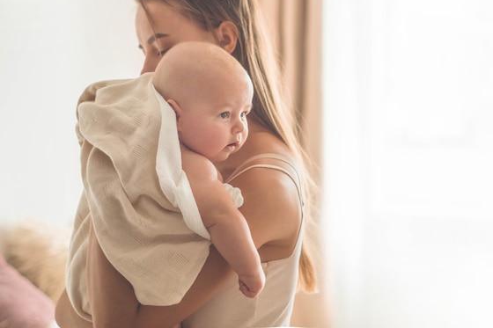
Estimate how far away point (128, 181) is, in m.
0.959
